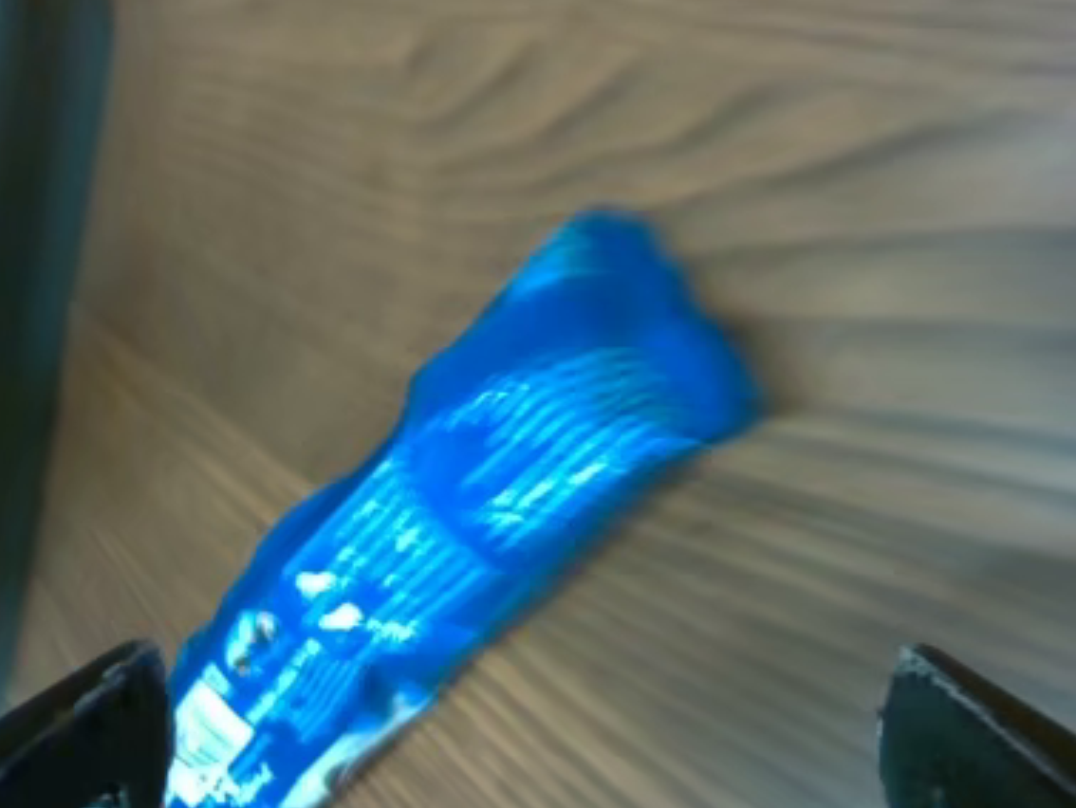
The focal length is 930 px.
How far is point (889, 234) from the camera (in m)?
0.146
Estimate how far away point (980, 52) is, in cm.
13.9
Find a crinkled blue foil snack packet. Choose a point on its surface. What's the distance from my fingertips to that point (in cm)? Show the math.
Where the fingertips would meet: pixel (519, 693), depth ≈ 9.5 cm
Crinkled blue foil snack packet: pixel (590, 382), depth ≈ 14.5 cm
Ahead = object depth − fingertip depth = 14.5 − 9.5 = 5.0 cm
Right of the fingertips ≈ 1.1 cm
Down from the fingertips ≈ -3.0 cm
Distance = √(ahead² + right² + down²) = √(5.0² + 1.1² + (-3.0)²) = 5.9 cm
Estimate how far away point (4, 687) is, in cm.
37.5
